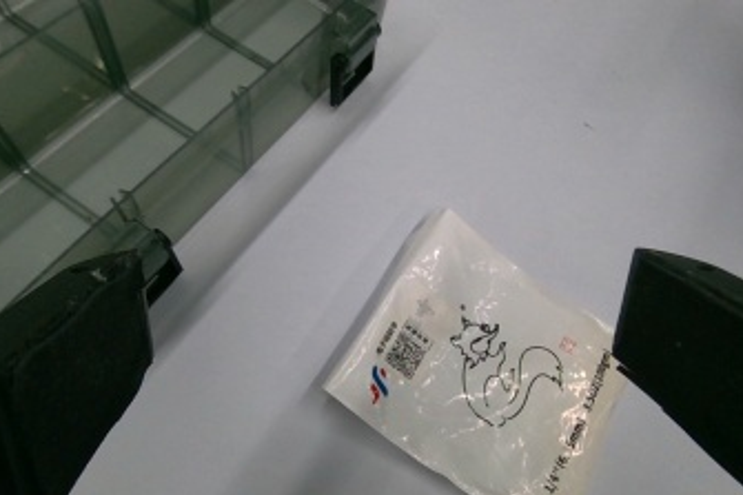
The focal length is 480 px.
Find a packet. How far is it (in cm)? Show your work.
Location: (475, 374)
Endpoints: (378, 294), (592, 453)
Size in pixels = √((592 - 378)² + (453 - 294)²) = 267 px
Actual size ≈ 8.4 cm
Depth = focal length × actual size / size in pixels = 480 × 8.4 / 267 = 15.1 cm
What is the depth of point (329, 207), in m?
0.181
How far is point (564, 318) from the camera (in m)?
0.173
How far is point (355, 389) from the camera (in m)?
0.146
